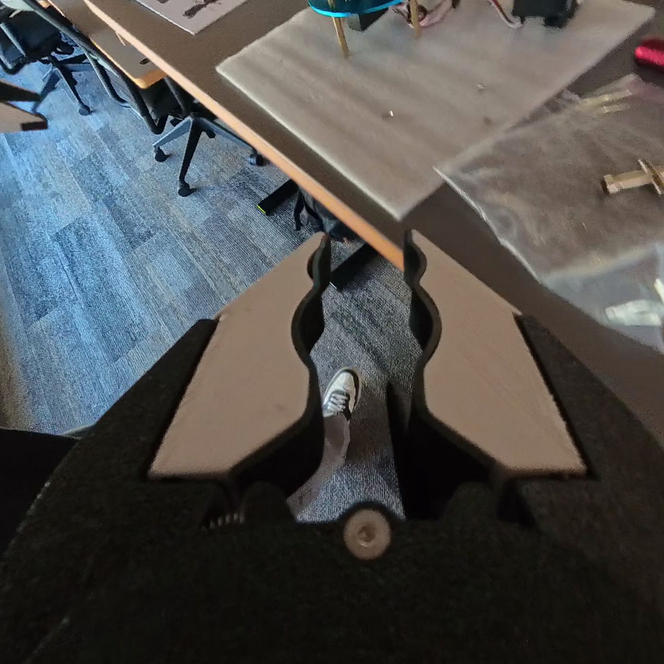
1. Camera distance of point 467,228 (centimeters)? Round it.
About 25 centimeters
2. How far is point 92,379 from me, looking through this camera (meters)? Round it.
About 1.75 meters
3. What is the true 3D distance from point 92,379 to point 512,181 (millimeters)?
About 1855 millimeters
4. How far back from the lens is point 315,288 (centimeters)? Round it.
About 10 centimeters
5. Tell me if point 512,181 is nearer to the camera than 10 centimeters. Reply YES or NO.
NO
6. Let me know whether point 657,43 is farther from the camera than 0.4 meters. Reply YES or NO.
NO
